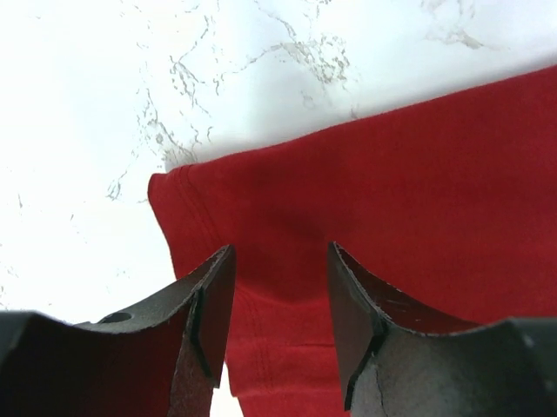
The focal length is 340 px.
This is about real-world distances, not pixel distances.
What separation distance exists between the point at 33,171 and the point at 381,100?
197 millimetres

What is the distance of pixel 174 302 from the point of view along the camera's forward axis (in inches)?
3.30

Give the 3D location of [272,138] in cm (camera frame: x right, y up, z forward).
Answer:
(-0.5, 3.3, 15.6)

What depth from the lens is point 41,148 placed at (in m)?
0.191

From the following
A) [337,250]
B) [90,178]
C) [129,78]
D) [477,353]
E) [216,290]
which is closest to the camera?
[477,353]

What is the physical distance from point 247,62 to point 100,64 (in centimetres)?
7.8

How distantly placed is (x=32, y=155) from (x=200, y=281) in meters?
0.161

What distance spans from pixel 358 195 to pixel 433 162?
3.4 cm

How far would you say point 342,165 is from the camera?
14.9cm

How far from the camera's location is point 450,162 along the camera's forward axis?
0.137 meters

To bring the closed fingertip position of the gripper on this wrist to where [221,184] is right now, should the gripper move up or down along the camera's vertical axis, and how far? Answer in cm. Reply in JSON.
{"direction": "up", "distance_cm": 3.1}

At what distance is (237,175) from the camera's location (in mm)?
159

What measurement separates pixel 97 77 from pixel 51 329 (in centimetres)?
16.9

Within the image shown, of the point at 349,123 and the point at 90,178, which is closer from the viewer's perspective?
the point at 349,123

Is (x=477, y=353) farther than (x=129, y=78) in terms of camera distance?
No

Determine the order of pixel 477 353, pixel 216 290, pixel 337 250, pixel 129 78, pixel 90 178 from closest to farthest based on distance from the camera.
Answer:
pixel 477 353
pixel 216 290
pixel 337 250
pixel 129 78
pixel 90 178

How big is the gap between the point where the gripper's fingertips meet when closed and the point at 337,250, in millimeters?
27

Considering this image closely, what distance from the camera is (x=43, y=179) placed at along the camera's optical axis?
0.197 metres

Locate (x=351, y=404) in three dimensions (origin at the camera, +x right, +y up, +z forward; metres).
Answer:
(0.020, -0.058, 0.100)

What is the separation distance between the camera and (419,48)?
132 mm

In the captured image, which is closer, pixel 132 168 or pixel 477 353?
pixel 477 353

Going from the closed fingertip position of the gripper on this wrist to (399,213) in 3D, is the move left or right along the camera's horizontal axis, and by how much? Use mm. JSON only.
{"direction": "right", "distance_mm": 52}

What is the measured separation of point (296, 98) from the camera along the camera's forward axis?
149mm

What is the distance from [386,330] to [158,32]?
159 millimetres

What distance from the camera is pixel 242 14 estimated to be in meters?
0.145

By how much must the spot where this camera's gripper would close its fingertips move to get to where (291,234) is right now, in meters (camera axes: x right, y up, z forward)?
(0.006, 0.007, 0.015)

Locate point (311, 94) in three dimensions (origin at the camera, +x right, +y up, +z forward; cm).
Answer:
(1.2, 5.0, 14.7)
